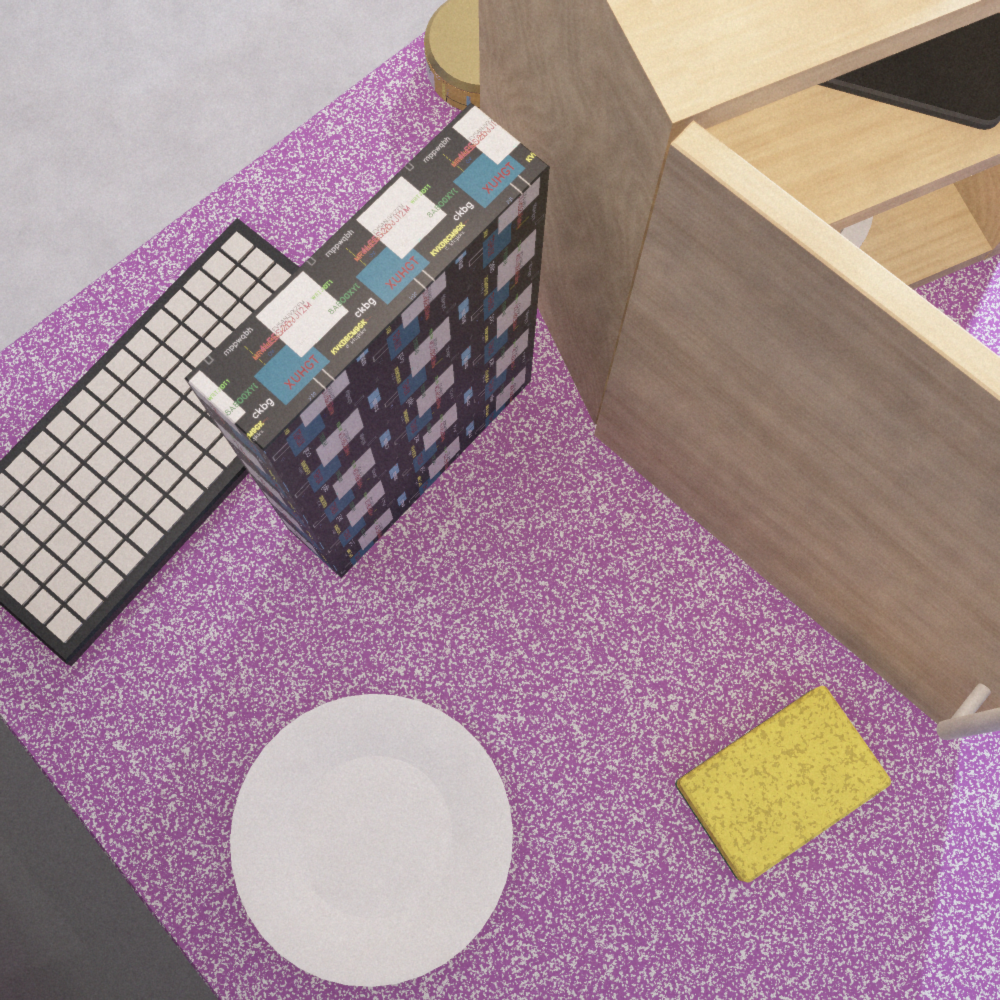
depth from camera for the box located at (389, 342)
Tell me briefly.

The depth of the box located at (389, 342) is 0.570 m.

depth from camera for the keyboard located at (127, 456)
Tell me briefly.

The depth of the keyboard located at (127, 456) is 0.825 m.

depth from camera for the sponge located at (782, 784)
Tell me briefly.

The depth of the sponge located at (782, 784) is 0.762 m.

